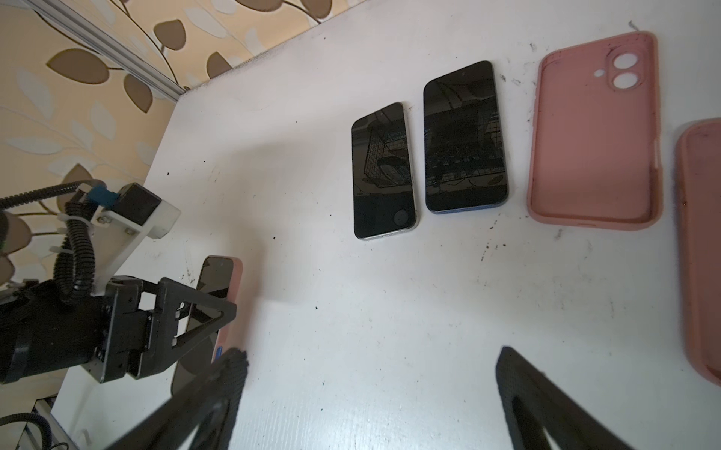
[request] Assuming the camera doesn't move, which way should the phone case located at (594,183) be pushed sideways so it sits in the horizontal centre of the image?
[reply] left
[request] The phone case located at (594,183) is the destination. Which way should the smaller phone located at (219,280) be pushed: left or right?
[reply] right
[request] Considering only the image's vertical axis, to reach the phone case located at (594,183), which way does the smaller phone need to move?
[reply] up
